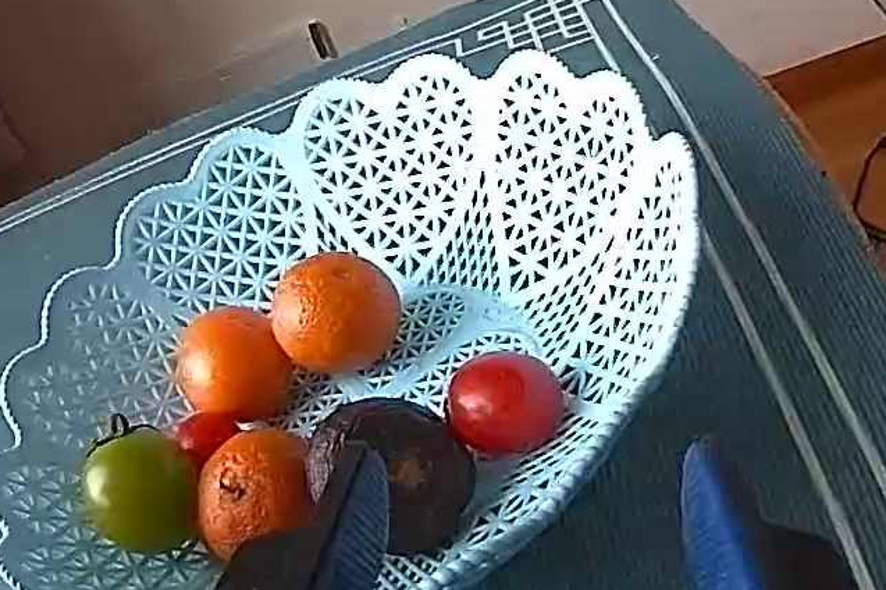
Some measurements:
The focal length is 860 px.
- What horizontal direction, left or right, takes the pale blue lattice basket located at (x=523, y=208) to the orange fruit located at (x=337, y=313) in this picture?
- left
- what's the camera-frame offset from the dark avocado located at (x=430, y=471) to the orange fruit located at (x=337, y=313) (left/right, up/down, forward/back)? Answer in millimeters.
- 32 millimetres left, 35 millimetres up and 42 millimetres forward
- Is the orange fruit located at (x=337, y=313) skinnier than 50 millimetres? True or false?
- true
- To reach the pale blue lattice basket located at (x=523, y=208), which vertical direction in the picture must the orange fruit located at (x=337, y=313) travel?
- up
